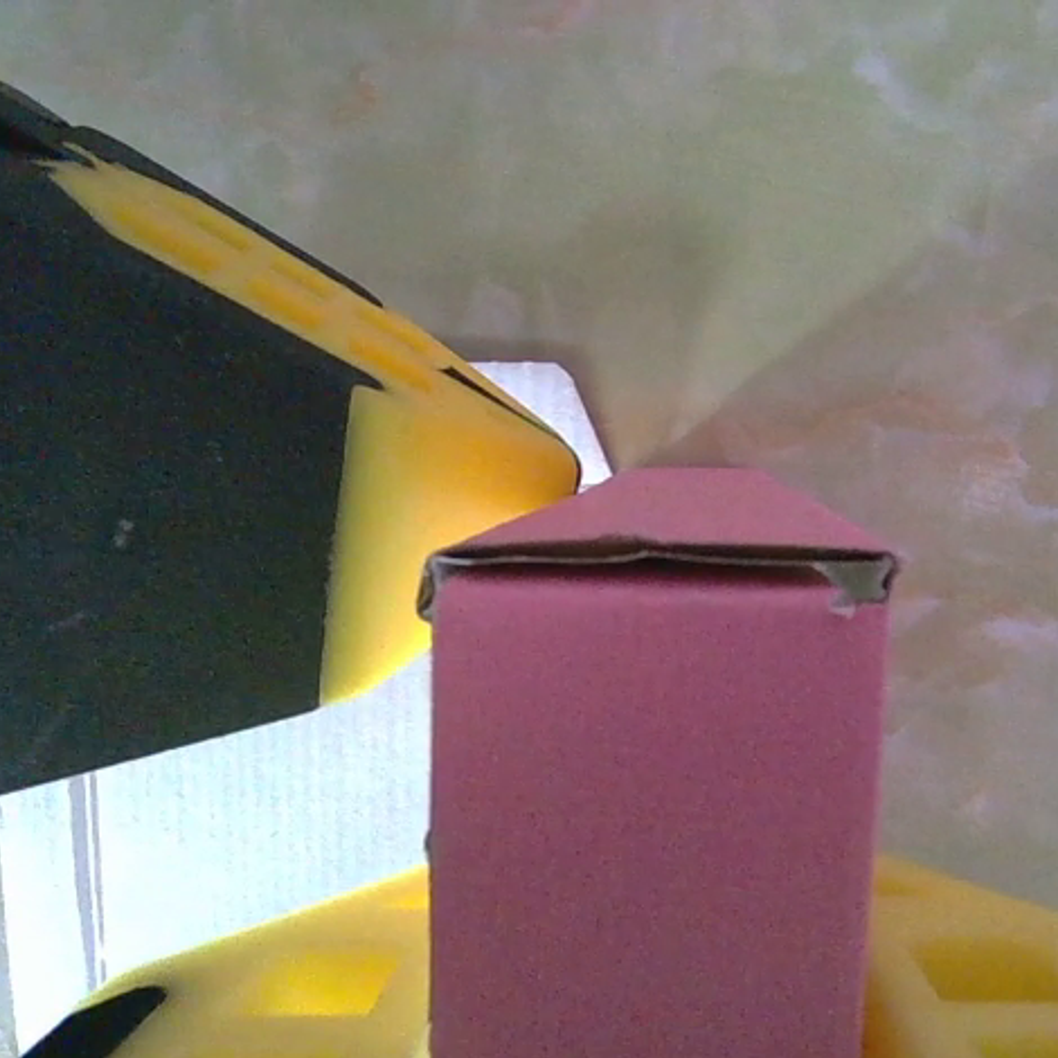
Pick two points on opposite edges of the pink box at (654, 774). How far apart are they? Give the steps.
Physical size: about 2.7 cm
Endpoints: (433, 774), (876, 774)
Size in the image = 876 - 433 = 443 px
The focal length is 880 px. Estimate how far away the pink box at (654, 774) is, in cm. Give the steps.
Distance = focal length * physical size / size in the image = 880 * 2.7 / 443 = 5.4 cm
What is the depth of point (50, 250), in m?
0.067
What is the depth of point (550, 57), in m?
0.177
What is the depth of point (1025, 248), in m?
0.162
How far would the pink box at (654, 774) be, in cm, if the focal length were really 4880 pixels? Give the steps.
Distance = focal length * physical size / size in the image = 4880 * 2.7 / 443 = 29.7 cm
